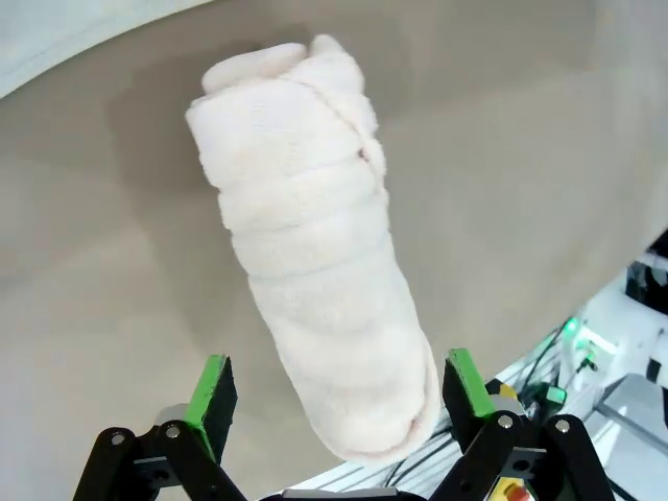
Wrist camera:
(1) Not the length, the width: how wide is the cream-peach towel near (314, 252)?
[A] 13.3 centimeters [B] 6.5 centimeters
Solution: [B]
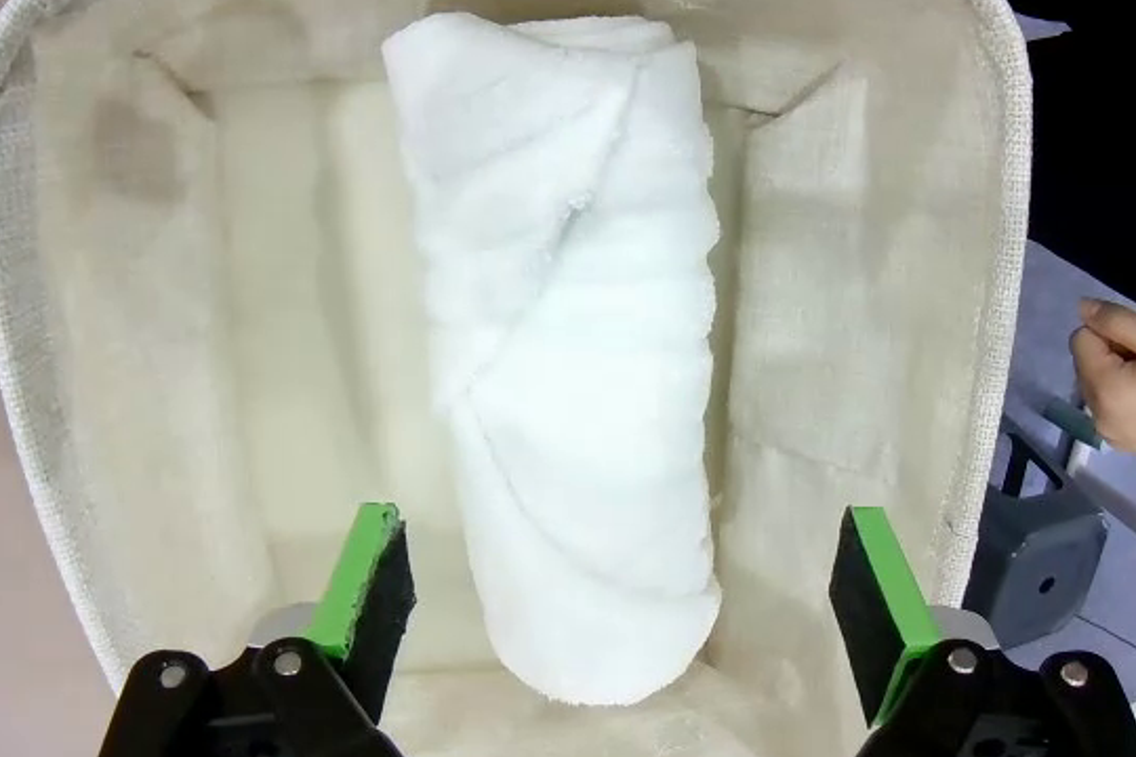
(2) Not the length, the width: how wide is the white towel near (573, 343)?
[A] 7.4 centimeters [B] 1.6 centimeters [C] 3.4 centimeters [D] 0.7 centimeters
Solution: [A]
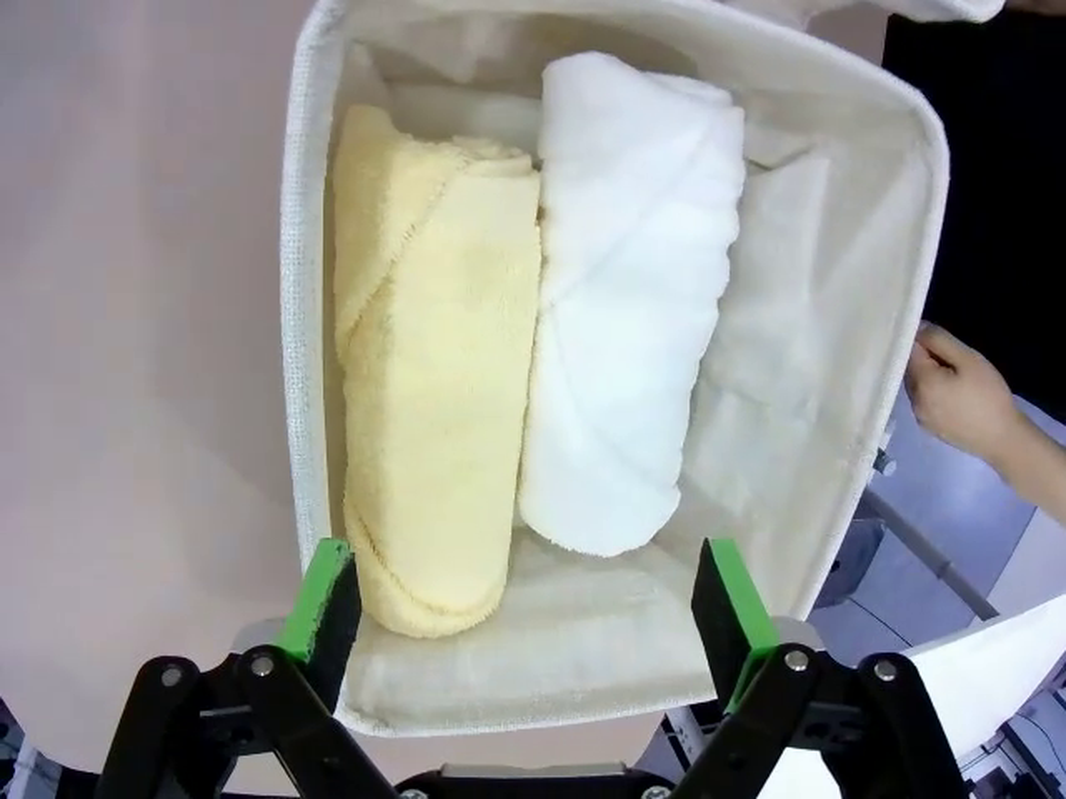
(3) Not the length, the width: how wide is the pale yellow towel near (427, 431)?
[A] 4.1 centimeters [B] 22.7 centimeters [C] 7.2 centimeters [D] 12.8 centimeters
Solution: [C]
